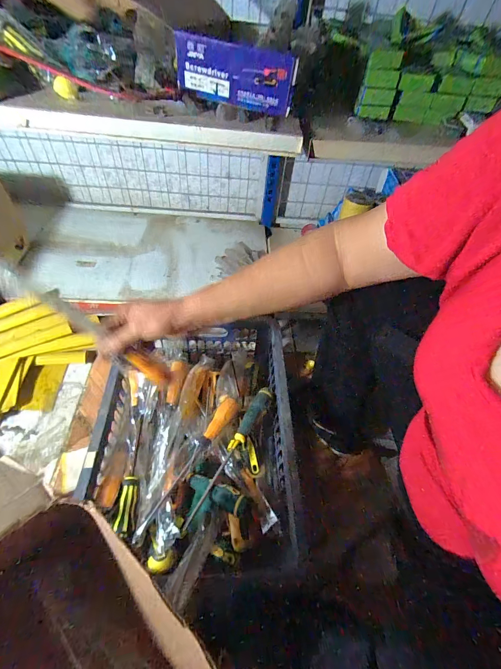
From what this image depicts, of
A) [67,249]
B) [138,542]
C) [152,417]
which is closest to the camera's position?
[138,542]

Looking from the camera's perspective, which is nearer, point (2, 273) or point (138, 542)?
point (138, 542)

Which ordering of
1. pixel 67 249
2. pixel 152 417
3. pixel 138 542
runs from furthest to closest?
pixel 67 249 → pixel 152 417 → pixel 138 542

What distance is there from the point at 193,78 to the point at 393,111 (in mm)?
347

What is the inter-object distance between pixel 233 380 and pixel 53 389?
41.3 centimetres

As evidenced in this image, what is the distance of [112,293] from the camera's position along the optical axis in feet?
2.458

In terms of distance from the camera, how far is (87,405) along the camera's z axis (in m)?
0.659

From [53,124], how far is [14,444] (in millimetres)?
576

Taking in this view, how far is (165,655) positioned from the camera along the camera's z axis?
0.263m

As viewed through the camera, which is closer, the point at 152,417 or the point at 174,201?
the point at 152,417

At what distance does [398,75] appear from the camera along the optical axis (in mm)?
509

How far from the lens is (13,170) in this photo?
2.765 ft

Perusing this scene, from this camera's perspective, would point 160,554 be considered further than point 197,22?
No

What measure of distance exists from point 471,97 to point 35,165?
1.015 meters

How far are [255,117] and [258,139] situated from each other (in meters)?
0.043

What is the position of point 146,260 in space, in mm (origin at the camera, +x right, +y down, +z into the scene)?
(-283, -201, 828)

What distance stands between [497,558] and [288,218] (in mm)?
981

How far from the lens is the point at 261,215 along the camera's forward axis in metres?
1.005

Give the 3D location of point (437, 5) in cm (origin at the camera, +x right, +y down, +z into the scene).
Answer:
(40.4, -71.1, 65.9)

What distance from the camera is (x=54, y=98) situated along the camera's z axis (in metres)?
0.461

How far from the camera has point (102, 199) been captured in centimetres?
94.0

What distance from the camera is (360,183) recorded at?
3.104 ft

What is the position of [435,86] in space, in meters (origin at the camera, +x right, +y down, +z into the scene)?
(0.314, -0.422, 0.518)
